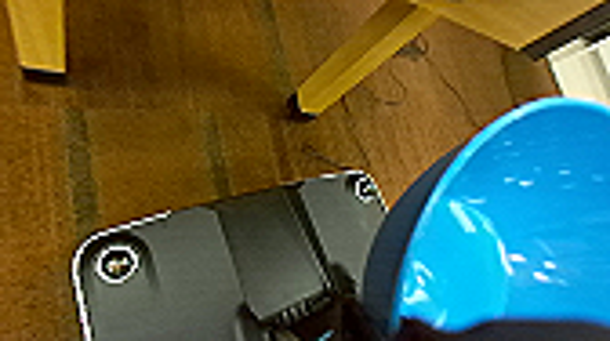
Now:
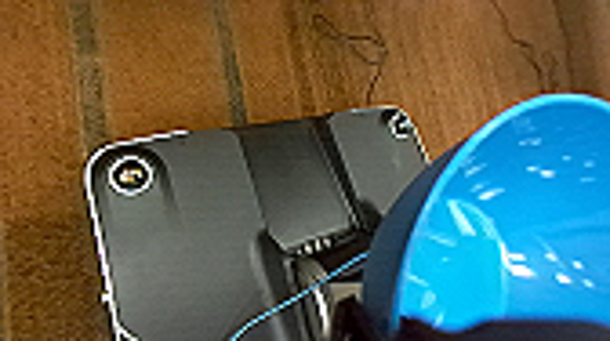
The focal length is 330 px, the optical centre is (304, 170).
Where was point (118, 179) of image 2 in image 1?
[105, 269]
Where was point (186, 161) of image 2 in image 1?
[169, 244]
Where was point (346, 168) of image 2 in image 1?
[317, 234]
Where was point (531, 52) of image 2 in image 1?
[478, 103]
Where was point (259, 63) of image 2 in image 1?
[233, 130]
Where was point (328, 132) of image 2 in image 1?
[299, 201]
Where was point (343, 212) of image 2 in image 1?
[316, 276]
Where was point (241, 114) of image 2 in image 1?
[217, 179]
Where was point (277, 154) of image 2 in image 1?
[253, 225]
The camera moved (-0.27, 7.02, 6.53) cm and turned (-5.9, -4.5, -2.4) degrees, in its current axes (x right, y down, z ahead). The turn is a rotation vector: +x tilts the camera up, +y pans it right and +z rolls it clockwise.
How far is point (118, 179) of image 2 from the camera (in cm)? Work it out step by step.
Match in image 1: (105, 269)
Lens distortion: small
Corrected for the turn = (105, 269) rotated by (5.9, 4.5, 2.4) degrees = (140, 222)
Shift in y = 222 - 179 = 43 px
Pixels from centre = 222 - 170 = 52 px
Depth = (focal length * move down - pixels from centre * move ahead) / shift = (330 * 7.02 - 52 * 6.53) / 43 = (2316.6 - 339.56) / 43 = 1977.04 / 43 = 46.0 cm
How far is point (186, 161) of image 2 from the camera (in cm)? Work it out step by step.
Match in image 1: (169, 244)
Lens distortion: small
Corrected for the turn = (169, 244) rotated by (5.9, 4.5, 2.4) degrees = (198, 203)
Shift in y = 203 - 161 = 42 px
Pixels from centre = 203 - 170 = 33 px
Depth = (focal length * move down - pixels from centre * move ahead) / shift = (330 * 7.02 - 33 * 6.53) / 42 = (2316.6 - 215.49) / 42 = 2101.11 / 42 = 50.0 cm
